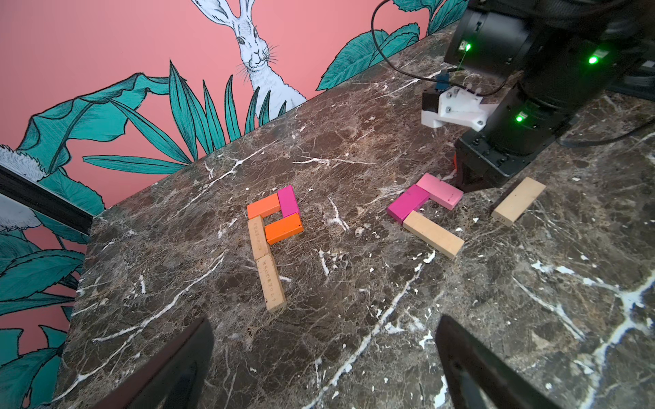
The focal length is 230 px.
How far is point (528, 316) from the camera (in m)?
0.251
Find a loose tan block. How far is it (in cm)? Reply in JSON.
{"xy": [518, 201], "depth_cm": 30.9}
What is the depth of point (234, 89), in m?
0.536
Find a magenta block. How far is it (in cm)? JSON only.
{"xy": [408, 203], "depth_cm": 34.6}
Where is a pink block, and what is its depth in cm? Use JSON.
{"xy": [439, 191], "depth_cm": 34.5}
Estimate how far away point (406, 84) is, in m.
0.536
